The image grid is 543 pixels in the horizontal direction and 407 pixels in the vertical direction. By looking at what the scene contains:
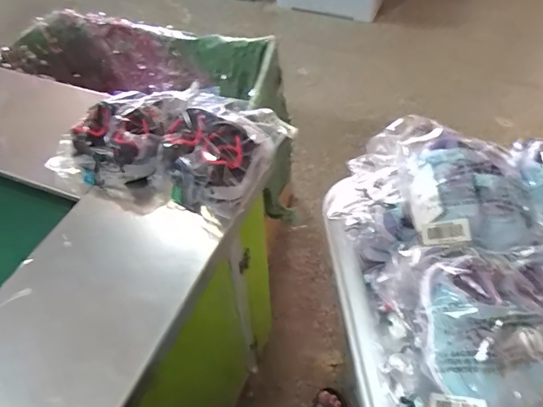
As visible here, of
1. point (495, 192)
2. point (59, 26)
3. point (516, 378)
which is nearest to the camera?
point (516, 378)

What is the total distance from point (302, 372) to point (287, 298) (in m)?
0.24

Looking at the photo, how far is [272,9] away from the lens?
246.6cm

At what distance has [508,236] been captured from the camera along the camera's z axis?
552 millimetres

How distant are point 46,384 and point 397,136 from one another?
0.53 metres

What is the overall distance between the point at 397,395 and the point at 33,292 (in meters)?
0.48

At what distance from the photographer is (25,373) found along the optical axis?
51.0 centimetres

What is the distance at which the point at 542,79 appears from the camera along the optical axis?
2040 millimetres

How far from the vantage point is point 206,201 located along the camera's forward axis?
0.66 metres

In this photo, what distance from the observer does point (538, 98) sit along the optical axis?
6.512ft

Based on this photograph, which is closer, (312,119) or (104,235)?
(104,235)

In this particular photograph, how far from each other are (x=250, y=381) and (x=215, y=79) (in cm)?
84.9

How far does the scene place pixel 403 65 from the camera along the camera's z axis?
219.2 cm

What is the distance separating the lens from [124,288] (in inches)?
22.69

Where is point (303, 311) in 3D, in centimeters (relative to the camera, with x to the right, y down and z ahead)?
(9.7, 33.1, 135.1)

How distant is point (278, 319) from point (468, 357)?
967 mm

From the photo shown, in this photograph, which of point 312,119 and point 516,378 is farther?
point 312,119

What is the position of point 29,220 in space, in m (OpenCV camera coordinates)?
(-0.394, 0.028, 0.716)

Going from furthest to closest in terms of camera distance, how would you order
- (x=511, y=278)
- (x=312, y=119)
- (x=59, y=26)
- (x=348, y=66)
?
(x=348, y=66) → (x=312, y=119) → (x=59, y=26) → (x=511, y=278)

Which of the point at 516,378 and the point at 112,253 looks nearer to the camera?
the point at 516,378

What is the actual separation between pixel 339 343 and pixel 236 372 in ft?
1.10

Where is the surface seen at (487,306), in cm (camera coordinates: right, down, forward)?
(20.3, 9.7, 41.4)

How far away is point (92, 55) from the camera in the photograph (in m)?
1.30
